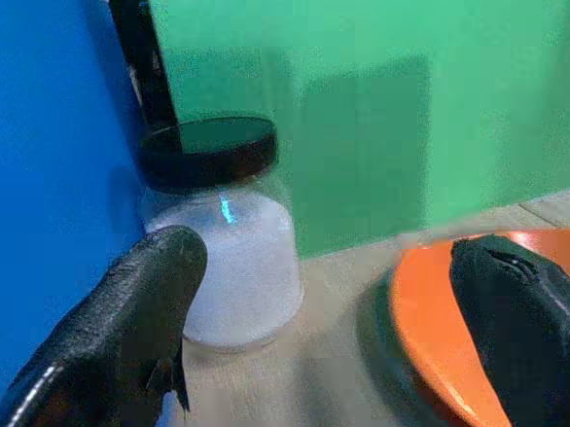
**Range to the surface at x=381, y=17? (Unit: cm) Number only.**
31.6

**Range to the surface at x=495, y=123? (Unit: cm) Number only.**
40.0

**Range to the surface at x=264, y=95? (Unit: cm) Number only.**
31.4

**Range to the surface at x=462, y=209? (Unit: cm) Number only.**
43.8

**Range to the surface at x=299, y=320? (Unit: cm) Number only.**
32.2

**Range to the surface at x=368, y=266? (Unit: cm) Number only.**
37.8

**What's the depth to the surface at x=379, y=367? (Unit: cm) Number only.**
27.2

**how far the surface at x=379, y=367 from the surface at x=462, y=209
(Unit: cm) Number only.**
24.0

